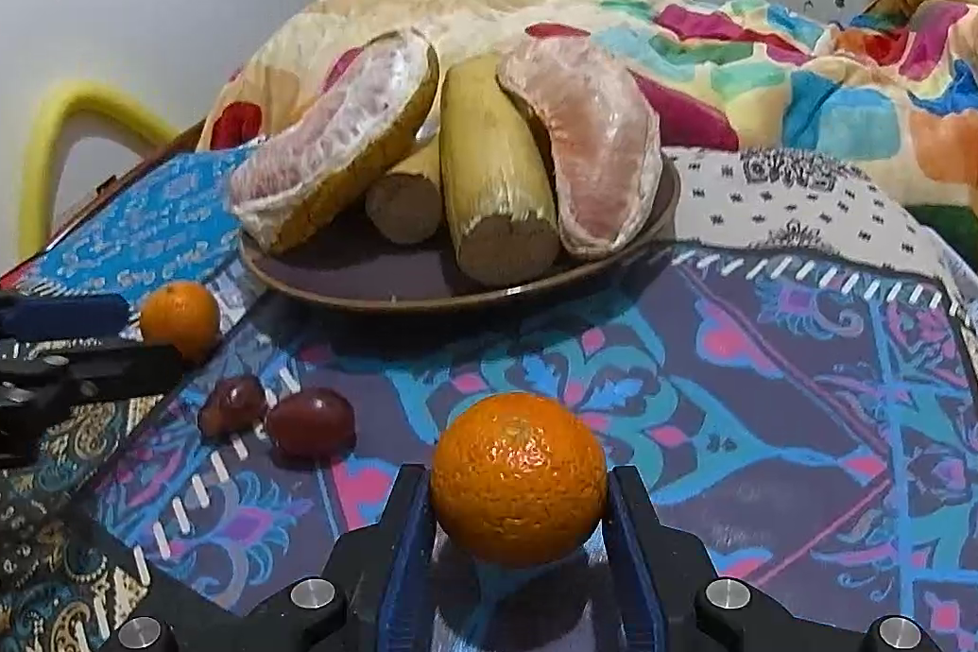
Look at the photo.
Q: Suppose the patterned patchwork cloth at (815,379) and a cup placed at the exact middle of the image trade positions. Which way does the patterned patchwork cloth at (815,379) travel, left or right? Return JSON.
A: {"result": "left"}
Q: Drag the patterned patchwork cloth at (815,379) horizontally toward the nearest side edge of the frame. Which of its sides is at the front, left or right? Return JSON.
A: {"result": "right"}
